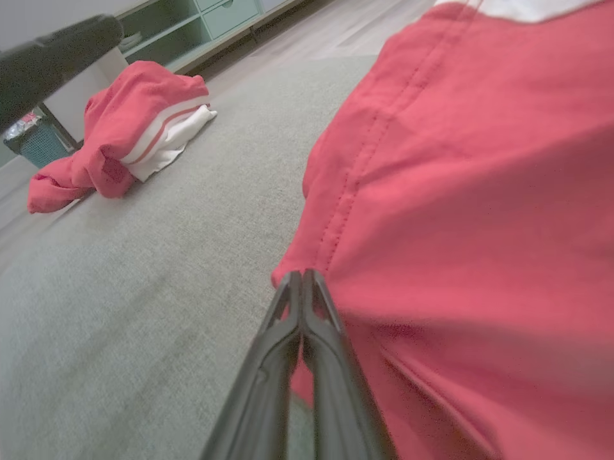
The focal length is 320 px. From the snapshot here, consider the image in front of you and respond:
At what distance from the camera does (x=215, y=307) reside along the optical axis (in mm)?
149

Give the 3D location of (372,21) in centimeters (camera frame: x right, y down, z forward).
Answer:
(36.2, -115.6, 182.7)

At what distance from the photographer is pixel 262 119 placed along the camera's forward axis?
298 mm

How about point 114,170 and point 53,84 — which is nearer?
point 53,84

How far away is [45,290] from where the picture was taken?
0.763 ft

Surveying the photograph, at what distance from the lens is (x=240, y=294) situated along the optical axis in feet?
0.488

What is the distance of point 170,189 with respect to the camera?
0.258 m

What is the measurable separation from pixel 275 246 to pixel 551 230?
0.380 feet

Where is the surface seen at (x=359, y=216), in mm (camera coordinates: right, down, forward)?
(16, -4, 97)

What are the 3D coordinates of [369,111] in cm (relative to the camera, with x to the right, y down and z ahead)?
(2.1, -3.9, 10.9)

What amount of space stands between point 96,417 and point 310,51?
77.23 inches

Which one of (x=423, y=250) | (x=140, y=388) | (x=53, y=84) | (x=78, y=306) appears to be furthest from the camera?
(x=78, y=306)

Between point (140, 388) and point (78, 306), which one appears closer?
point (140, 388)

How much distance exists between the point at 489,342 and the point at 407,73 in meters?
0.092

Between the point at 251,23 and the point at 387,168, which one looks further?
the point at 251,23

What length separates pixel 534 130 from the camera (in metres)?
0.083

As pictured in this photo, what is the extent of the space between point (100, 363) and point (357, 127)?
0.172m

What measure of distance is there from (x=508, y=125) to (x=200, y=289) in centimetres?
14.6

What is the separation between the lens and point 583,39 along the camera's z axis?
91 millimetres

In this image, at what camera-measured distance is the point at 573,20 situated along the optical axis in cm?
9.9

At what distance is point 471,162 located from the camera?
8.4 cm

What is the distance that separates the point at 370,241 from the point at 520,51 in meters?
0.078

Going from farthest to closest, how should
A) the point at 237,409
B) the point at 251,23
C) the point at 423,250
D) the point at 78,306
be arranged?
the point at 251,23, the point at 78,306, the point at 423,250, the point at 237,409
